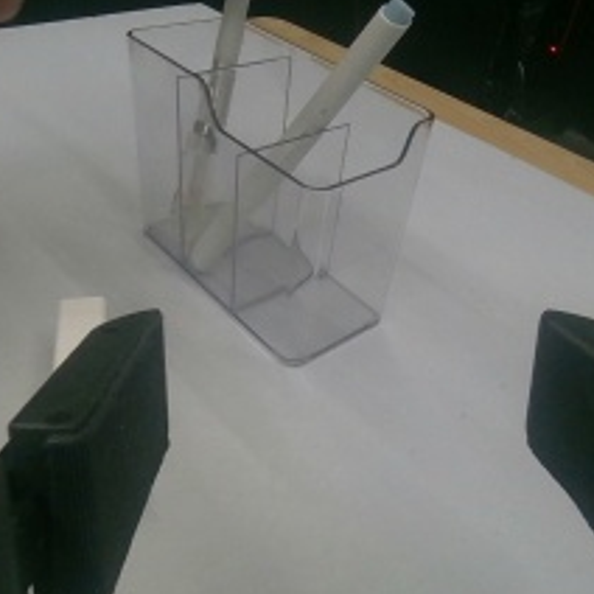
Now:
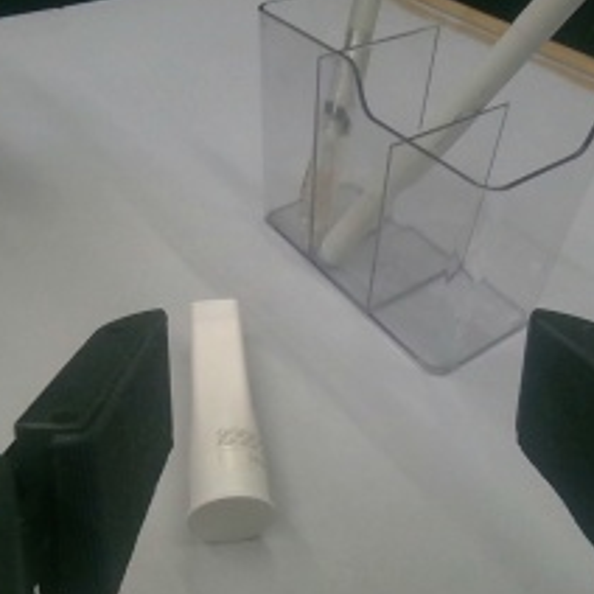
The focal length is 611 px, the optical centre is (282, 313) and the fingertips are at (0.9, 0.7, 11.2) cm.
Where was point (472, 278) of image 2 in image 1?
[325, 280]
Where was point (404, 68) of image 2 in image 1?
[265, 92]
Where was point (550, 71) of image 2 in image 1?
[379, 95]
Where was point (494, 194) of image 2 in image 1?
[320, 194]
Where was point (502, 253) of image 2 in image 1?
[349, 257]
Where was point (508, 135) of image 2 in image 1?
[350, 152]
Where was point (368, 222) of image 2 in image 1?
[232, 231]
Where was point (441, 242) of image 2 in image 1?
[297, 248]
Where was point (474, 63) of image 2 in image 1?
[322, 88]
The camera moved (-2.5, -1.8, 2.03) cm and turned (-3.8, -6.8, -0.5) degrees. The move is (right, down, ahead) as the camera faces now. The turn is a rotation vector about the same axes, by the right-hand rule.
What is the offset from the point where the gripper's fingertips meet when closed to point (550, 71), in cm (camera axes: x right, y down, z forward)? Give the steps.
Match in image 1: (379, 95)
Lens distortion: small
Corrected for the turn = (379, 95) rotated by (3.8, 6.8, 0.5) degrees = (461, 43)
Disparity in x = 461 - 550 = -89 px
Pixels from centre = 461 - 282 = 179 px
Depth = (focal length * move right - pixels from centre * move ahead) / disparity = (611 * (-2.5) - 179 * 2.03) / (-89) = (-1527.5 - 363.37) / (-89) = -1890.87 / (-89) = 21.2 cm
Right of the camera = (x - centre x) * depth / focal length = (550 - 282) * 21.2 / 611 = 9.3 cm
Down from the camera = (y - centre y) * depth / focal length = (71 - 313) * 21.2 / 611 = -8.4 cm
From the fingertips = (right, down, depth) - fingertips = (9.3, -8.4, 21.2) - (0.9, 0.7, 11.2) = (8.4, -9.1, 10.0) cm
Between the fingers? no
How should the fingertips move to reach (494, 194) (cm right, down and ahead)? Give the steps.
Match in image 1: (320, 194)
Lens distortion: small
Corrected for the turn = (320, 194) rotated by (3.8, 6.8, 0.5) degrees = (396, 150)
Disparity in x = 396 - 494 = -98 px
Pixels from centre = 396 - 282 = 114 px
Depth = (focal length * move right - pixels from centre * move ahead) / disparity = (611 * (-2.5) - 114 * 2.03) / (-98) = (-1527.5 - 231.42) / (-98) = -1758.92 / (-98) = 17.9 cm
Right of the camera = (x - centre x) * depth / focal length = (494 - 282) * 17.9 / 611 = 6.2 cm
Down from the camera = (y - centre y) * depth / focal length = (194 - 313) * 17.9 / 611 = -3.5 cm
From the fingertips = (right, down, depth) - fingertips = (6.2, -3.5, 17.9) - (0.9, 0.7, 11.2) = (5.3, -4.2, 6.7) cm
Between the fingers? no
